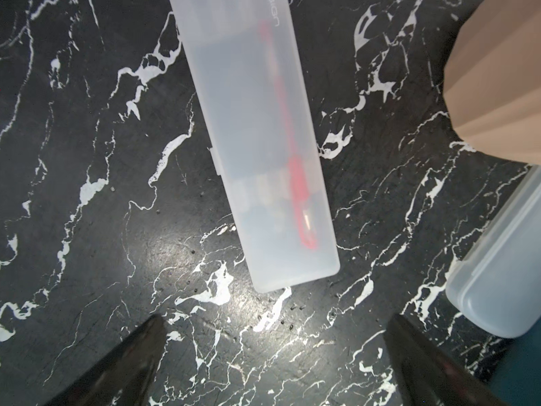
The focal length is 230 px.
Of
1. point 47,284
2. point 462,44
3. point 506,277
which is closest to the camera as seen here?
point 462,44

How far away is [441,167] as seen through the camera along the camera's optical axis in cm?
17.4

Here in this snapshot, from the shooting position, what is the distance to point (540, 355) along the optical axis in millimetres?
177

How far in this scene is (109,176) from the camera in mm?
177

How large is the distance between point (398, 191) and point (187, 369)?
0.787ft

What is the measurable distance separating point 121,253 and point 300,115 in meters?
0.175

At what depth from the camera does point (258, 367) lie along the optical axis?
217mm

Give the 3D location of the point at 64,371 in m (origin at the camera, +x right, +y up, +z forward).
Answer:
(-0.190, -0.146, 0.219)

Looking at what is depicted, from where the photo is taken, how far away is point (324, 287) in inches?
7.80

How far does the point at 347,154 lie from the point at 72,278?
24.6 cm

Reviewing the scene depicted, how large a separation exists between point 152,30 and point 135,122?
0.059 metres

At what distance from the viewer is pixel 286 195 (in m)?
0.158

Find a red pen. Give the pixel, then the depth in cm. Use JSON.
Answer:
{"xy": [299, 183], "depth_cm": 15.5}

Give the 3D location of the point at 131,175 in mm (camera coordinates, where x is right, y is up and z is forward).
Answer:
(-106, 20, 177)

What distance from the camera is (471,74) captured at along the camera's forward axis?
5.01 inches

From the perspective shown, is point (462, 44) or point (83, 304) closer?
point (462, 44)

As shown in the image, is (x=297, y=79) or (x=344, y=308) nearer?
(x=297, y=79)

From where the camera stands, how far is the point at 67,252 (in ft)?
0.630
